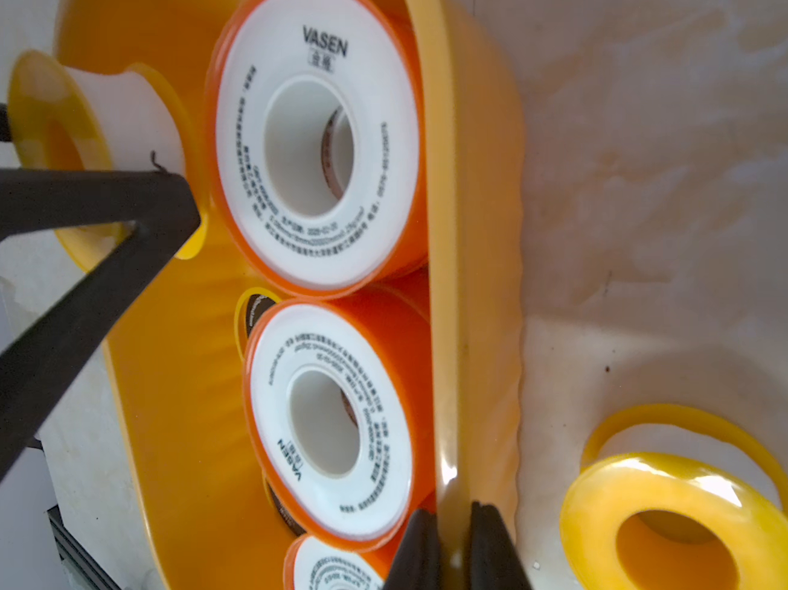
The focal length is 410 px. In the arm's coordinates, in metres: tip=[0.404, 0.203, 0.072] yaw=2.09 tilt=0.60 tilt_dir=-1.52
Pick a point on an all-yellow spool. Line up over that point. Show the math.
All-yellow spool: pixel (125, 113)
Going straight down, the gripper lands at: (543, 425)
Gap right in the picture ≈ -0.106 m
Gap up in the picture ≈ 0.094 m
Picture right, in the arm's axes = (cos(yaw), sin(yaw)) = (cos(2.09), sin(2.09)) = (-0.496, 0.868)
Picture up, in the arm's axes = (-sin(yaw), cos(yaw)) = (-0.868, -0.496)
Move = gap right × picture right + gap up × picture up = -0.106 × (-0.496, 0.868) + 0.094 × (-0.868, -0.496) = (-0.029, -0.139) m
New position = tip + move = (0.404, 0.203) + (-0.029, -0.139) = (0.375, 0.064) m
Length of the move = √((-0.029)² + (-0.139)²) = 0.142 m
Lined up before moving (within 0.02 m)? 0.142 ≥ 0.02, so no
